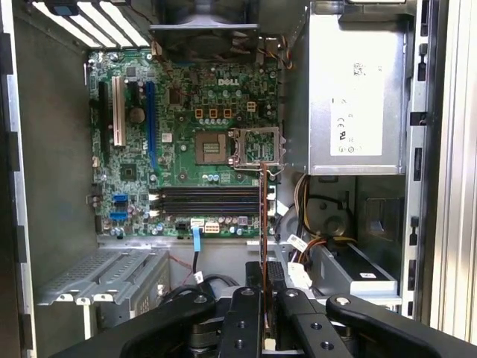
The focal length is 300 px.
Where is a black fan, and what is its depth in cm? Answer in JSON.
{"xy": [197, 30], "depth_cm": 24.1}
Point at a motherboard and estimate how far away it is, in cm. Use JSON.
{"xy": [184, 134], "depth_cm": 38.3}
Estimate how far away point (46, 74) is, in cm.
30.1
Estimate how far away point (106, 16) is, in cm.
28.6
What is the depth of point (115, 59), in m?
0.372
